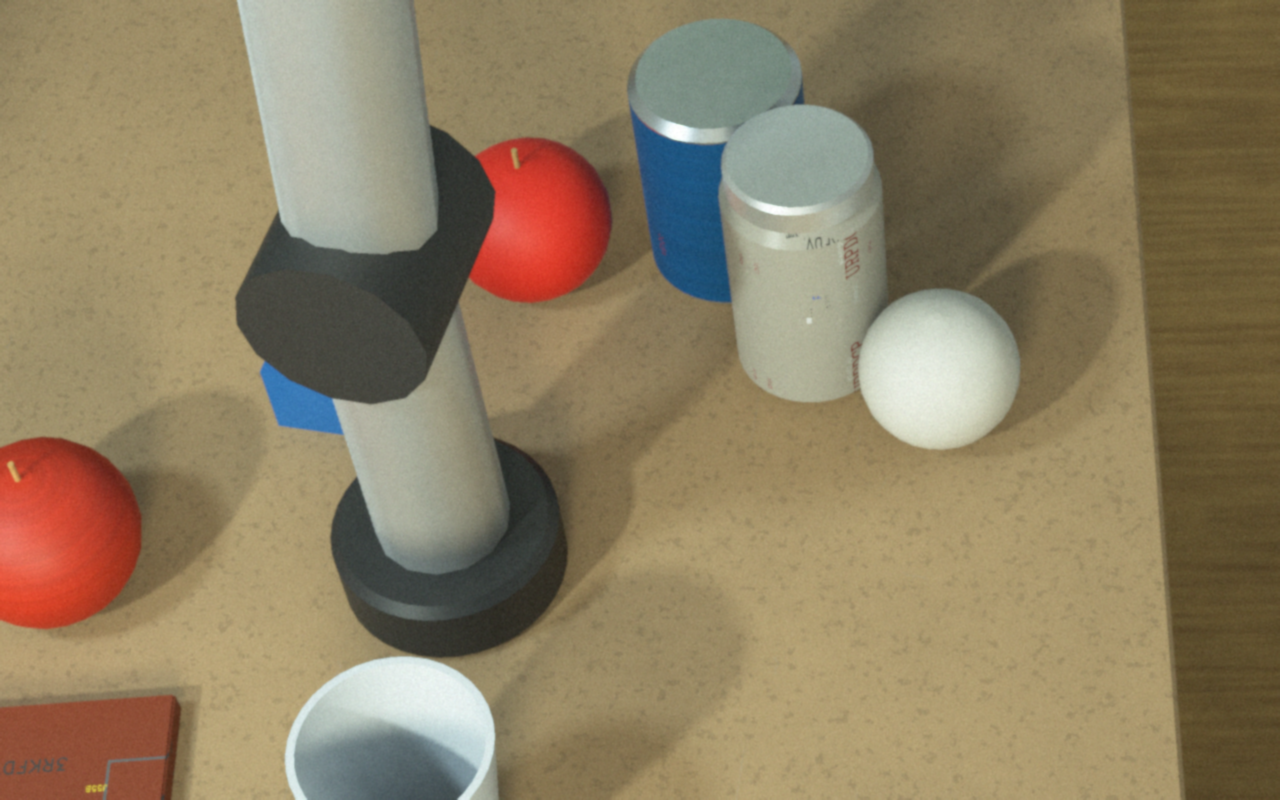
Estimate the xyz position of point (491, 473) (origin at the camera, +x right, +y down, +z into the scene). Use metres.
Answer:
(-0.058, 0.029, 1.024)

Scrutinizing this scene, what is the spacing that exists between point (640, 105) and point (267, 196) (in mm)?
229

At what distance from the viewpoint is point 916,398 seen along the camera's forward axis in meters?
1.05

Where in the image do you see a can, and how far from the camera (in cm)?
(693, 134), 107.9 cm

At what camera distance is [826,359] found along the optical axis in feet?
3.58

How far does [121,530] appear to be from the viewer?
105.9cm

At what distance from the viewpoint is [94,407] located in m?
1.17

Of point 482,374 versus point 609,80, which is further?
point 609,80

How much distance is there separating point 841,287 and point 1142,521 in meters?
0.16

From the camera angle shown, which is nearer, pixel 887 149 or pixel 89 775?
pixel 89 775

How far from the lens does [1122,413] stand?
3.608 ft

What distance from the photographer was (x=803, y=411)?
44.07 inches

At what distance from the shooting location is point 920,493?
108.5 cm

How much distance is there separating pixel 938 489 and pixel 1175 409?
3.206 ft

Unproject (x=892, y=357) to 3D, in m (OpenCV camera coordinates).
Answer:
(0.102, -0.017, 1.058)

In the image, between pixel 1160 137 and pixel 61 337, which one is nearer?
pixel 61 337

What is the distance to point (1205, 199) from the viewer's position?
7.054ft
